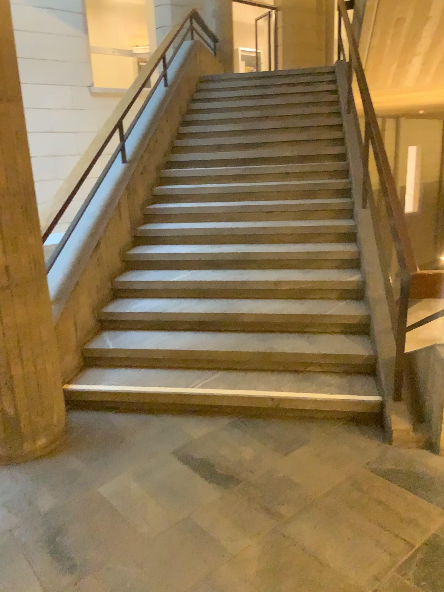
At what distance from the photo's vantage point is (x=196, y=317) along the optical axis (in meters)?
3.57

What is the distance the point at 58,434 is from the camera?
107 inches

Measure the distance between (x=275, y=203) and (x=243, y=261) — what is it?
2.64 ft

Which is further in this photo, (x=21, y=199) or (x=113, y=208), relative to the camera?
(x=113, y=208)

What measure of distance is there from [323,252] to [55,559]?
285 centimetres

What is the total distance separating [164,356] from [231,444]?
854 mm

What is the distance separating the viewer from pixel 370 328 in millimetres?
3338

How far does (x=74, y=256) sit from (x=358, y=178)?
238 centimetres

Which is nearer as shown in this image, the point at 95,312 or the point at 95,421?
the point at 95,421

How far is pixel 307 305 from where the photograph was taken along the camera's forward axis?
3.54m

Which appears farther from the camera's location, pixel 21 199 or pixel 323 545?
pixel 21 199

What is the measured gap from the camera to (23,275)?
2453 millimetres

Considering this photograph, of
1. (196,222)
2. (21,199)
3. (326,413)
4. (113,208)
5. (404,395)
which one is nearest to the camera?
(21,199)

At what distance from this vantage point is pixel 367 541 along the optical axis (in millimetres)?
1969

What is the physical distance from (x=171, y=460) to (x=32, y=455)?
0.73 meters

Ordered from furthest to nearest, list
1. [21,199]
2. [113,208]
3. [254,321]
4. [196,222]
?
1. [196,222]
2. [113,208]
3. [254,321]
4. [21,199]

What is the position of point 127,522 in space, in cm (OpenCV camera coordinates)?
(-40, 100, 212)

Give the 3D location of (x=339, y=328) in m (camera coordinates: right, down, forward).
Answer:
(0.82, 0.27, 3.39)

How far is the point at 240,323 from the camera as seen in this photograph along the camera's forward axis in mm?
3486

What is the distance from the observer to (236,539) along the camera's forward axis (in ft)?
6.58

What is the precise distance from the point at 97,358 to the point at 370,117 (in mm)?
2831

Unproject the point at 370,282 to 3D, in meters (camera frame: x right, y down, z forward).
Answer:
(1.10, -0.05, 3.63)

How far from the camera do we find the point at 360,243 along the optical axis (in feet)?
12.6
